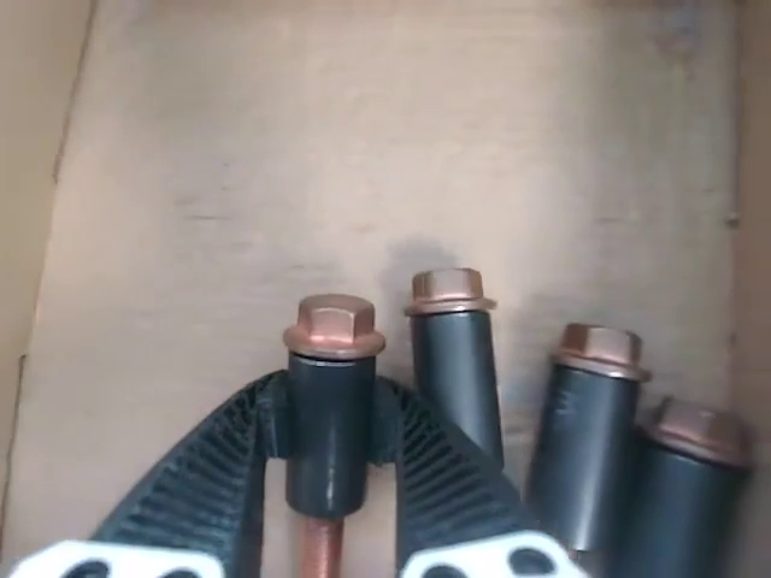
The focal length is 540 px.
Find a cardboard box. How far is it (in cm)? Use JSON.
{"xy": [241, 145], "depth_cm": 16.0}
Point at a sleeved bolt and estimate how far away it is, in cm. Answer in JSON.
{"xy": [334, 331], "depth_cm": 11.1}
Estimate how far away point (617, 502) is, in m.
0.117
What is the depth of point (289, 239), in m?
0.157
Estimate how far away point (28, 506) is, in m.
0.161
